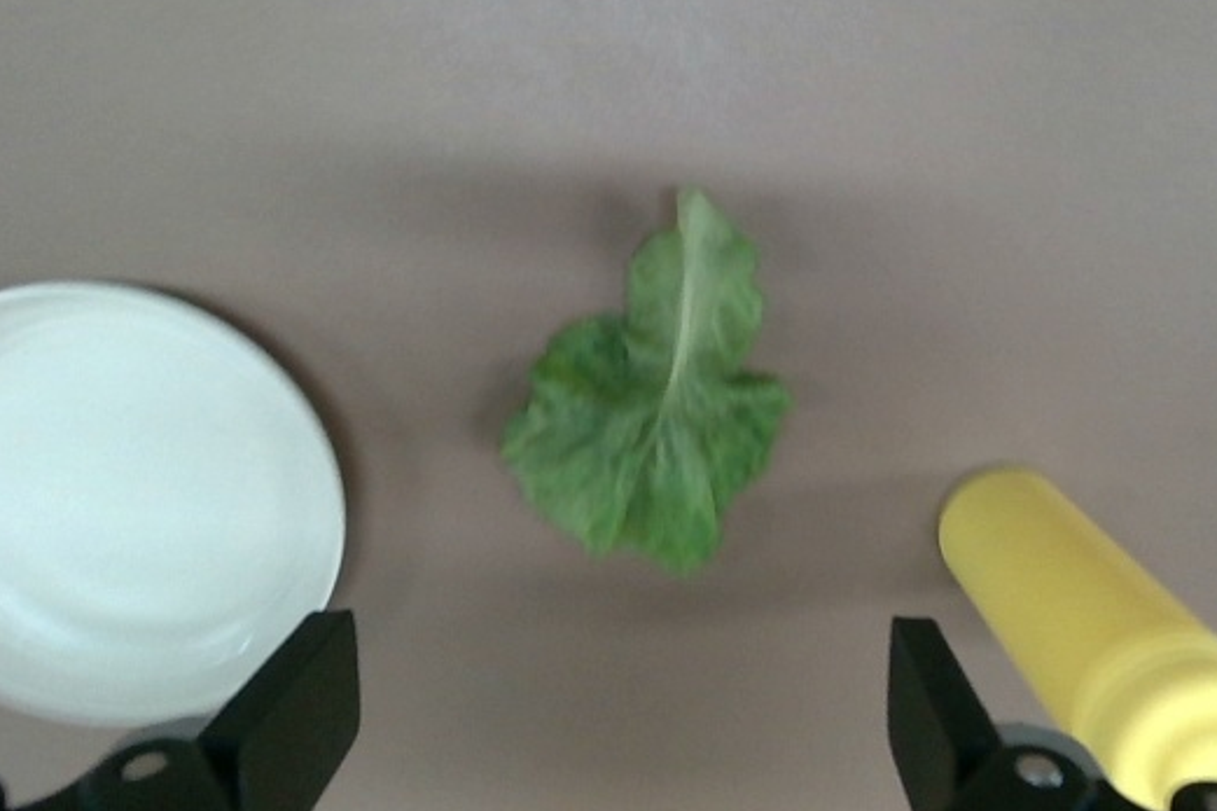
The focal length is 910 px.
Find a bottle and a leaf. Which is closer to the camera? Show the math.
Bottle: pixel (1171, 714), depth: about 27.7 cm
Leaf: pixel (643, 428), depth: about 40.0 cm
Compare the depths: 27.7 < 40.0
Answer: bottle
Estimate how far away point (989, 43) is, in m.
0.389
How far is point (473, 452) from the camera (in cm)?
41.5
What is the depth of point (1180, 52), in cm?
39.6
